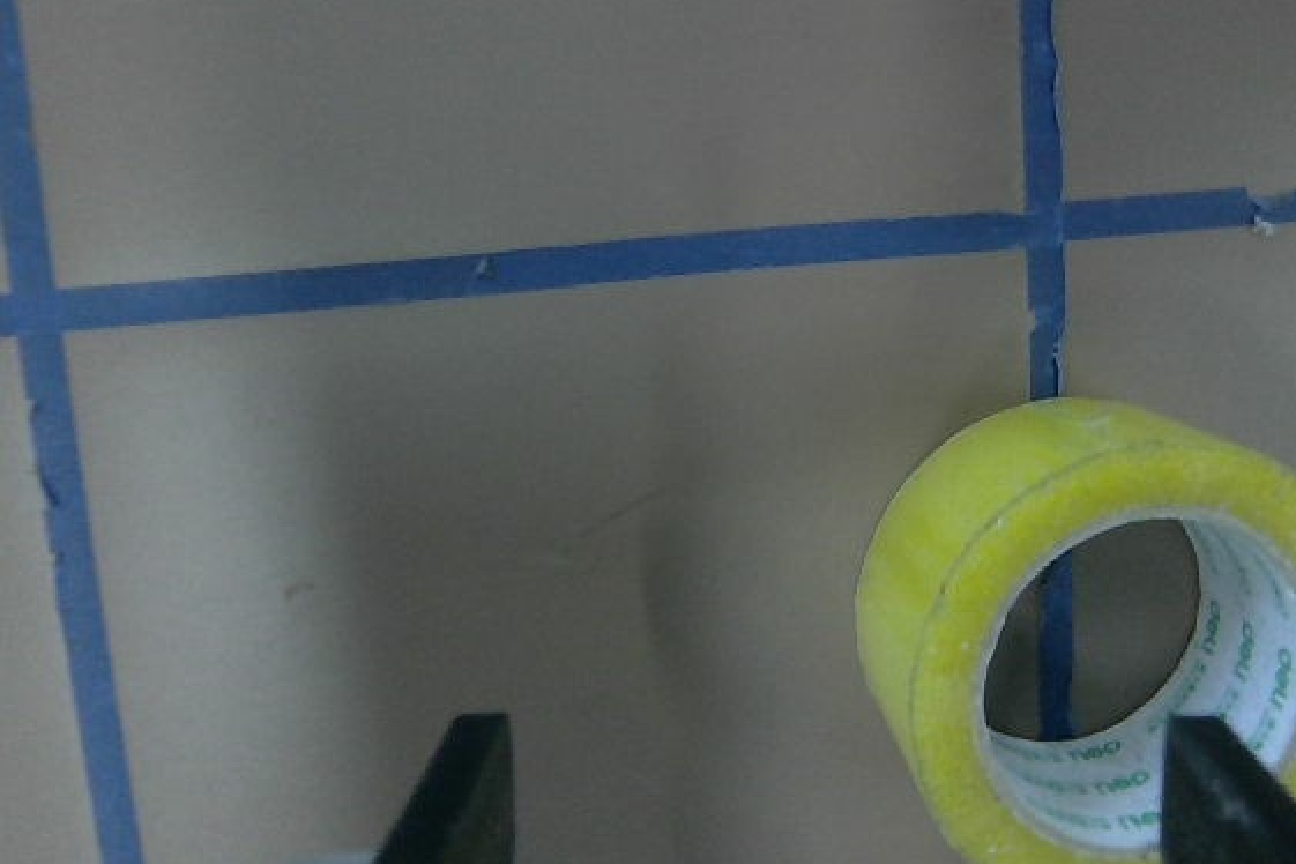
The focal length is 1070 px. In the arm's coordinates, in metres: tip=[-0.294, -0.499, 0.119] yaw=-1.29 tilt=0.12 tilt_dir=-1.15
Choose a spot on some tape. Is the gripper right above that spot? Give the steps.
Tape: at (1054, 821)
Going straight down, the gripper lands at: (746, 542)
Offset right in the image ≈ 0.066 m
Offset up in the image ≈ -0.059 m
Image right, in the arm's axes = (cos(yaw), sin(yaw)) = (cos(-1.29), sin(-1.29)) = (0.277, -0.961)
Image up, in the arm's axes = (-sin(yaw), cos(yaw)) = (0.961, 0.277)
Move = offset right · image right + offset up · image up = 0.066 · (0.277, -0.961) + (-0.059) · (0.961, 0.277) = (-0.038, -0.080) m
New position = tip + move = (-0.294, -0.499) + (-0.038, -0.080) = (-0.332, -0.579) m
Distance to move = √((-0.038)² + (-0.080)²) = 0.089 m
Lined up (within 0.02 m)? 0.089 ≥ 0.02, so no
